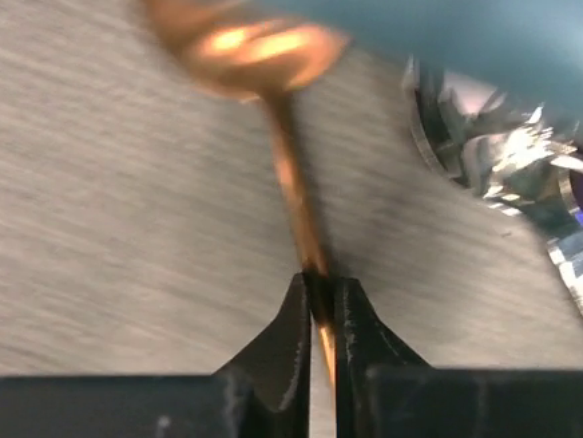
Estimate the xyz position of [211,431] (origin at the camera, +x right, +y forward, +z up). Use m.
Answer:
(-0.005, 0.033, -0.013)

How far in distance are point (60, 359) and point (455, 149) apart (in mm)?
132

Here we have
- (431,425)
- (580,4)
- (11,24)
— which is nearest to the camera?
(431,425)

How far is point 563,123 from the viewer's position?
124 millimetres

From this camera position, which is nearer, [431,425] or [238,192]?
[431,425]

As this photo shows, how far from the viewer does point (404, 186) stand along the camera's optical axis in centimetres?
14.1

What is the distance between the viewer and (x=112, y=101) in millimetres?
144

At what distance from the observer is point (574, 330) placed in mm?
147

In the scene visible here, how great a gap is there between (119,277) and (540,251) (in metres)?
0.12

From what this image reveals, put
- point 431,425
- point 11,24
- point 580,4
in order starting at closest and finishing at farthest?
1. point 431,425
2. point 580,4
3. point 11,24

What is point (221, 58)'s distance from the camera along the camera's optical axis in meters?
0.13

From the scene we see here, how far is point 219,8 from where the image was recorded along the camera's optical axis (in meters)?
0.13

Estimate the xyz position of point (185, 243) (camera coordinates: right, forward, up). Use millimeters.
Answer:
(-30, 152, -7)

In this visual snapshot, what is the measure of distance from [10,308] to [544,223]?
156 millimetres

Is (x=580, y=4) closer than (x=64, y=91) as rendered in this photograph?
Yes

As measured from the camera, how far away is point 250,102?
0.14 metres

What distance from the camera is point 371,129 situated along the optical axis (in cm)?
13.8

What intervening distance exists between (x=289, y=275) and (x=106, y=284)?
5.4 cm

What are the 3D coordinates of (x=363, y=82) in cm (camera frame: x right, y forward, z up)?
(1.9, 13.5, 3.5)

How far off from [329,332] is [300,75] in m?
0.07

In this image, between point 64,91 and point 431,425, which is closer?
point 431,425

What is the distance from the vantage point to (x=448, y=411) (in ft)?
0.10

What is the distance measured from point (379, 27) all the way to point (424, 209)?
0.05 metres
